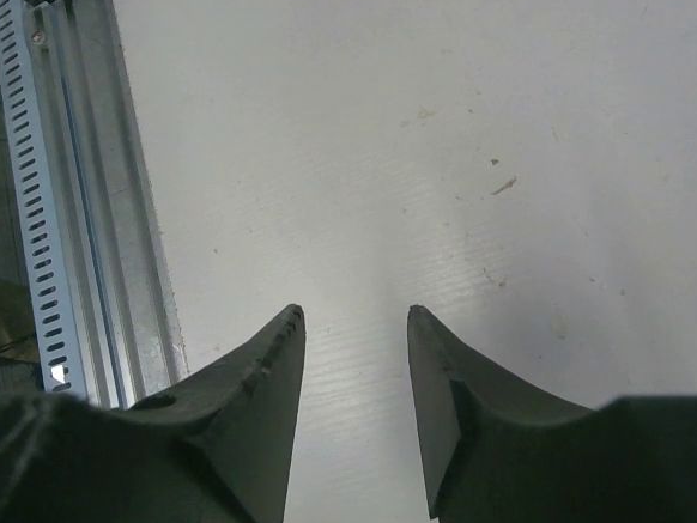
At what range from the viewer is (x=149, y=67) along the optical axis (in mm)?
356

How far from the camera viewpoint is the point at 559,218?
0.259 m

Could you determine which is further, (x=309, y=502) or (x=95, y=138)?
(x=95, y=138)

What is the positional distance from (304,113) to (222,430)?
278mm

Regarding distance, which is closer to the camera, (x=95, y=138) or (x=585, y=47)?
(x=585, y=47)

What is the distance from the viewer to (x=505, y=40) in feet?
0.912

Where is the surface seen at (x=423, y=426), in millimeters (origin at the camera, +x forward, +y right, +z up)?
(118, 19, -42)

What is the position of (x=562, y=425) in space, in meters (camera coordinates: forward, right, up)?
(0.042, 0.020, -0.015)

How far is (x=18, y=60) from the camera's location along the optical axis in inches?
15.82

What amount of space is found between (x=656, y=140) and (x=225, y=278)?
0.273 m

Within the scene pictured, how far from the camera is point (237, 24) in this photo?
33.6 centimetres

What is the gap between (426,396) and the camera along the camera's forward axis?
0.109 meters

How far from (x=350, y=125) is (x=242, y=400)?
0.251 meters

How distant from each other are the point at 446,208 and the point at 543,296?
7.5 cm

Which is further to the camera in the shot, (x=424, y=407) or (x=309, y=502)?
(x=309, y=502)

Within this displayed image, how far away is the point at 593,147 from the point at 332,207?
0.157 meters

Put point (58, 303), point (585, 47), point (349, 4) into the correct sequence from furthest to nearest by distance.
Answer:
point (58, 303), point (349, 4), point (585, 47)

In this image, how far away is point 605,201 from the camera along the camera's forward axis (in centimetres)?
25.3

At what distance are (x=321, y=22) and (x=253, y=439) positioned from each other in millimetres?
306

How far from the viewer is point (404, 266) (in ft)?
0.928

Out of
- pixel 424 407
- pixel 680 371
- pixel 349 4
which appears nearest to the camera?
pixel 424 407

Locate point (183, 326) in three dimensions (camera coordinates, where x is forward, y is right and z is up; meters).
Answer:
(0.324, -0.113, -0.045)

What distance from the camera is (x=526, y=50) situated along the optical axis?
27.4 centimetres
